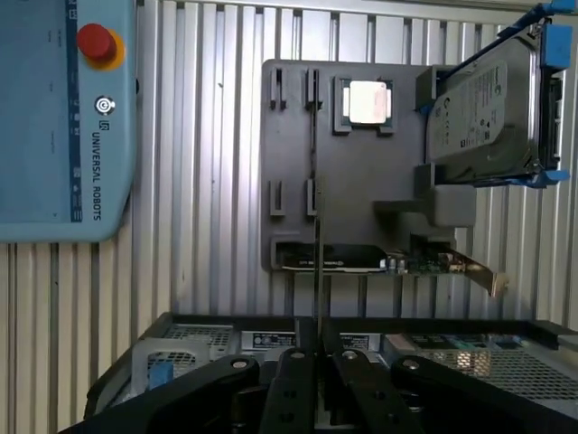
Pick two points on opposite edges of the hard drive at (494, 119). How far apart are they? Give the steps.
Real size ≈ 9.9 cm
Opposite edges: (494, 48), (494, 179)
Apparent size = 179 - 48 = 131 px
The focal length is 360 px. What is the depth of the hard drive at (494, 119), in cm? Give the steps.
Depth = focal length · real size / apparent size = 360 · 9.9 / 131 = 27.2 cm
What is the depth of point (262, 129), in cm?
36.5
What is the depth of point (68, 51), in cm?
31.7
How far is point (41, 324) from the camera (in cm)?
35.7
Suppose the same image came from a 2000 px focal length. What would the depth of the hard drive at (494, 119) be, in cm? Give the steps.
Depth = focal length · real size / apparent size = 2000 · 9.9 / 131 = 151.1 cm
